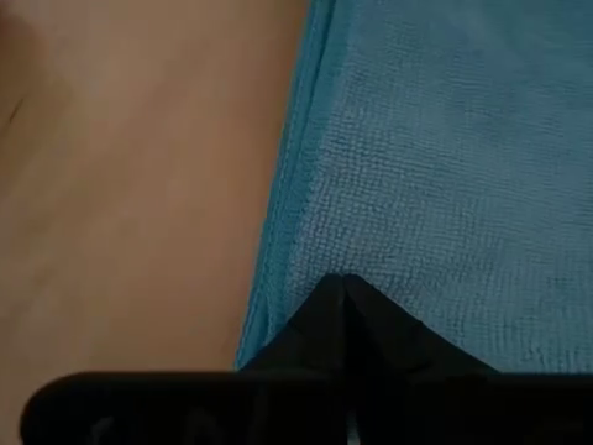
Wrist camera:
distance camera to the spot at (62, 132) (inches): 4.9
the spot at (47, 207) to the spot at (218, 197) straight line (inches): 1.9
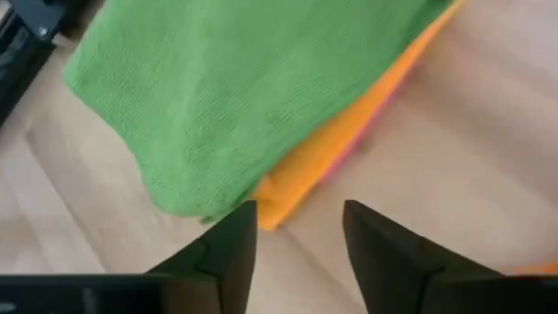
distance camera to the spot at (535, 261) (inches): 6.3
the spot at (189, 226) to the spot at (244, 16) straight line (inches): 6.3
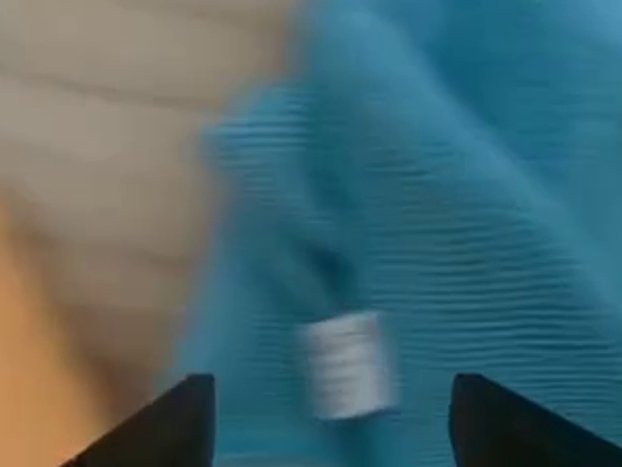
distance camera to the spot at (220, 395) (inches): 6.5
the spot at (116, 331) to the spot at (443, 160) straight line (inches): 3.6
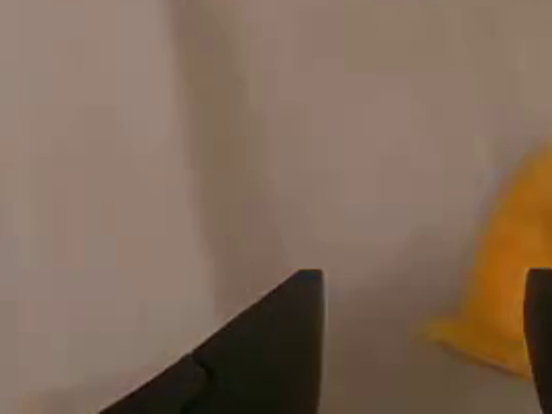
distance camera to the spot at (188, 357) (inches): 3.0
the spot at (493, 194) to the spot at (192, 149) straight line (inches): 2.4
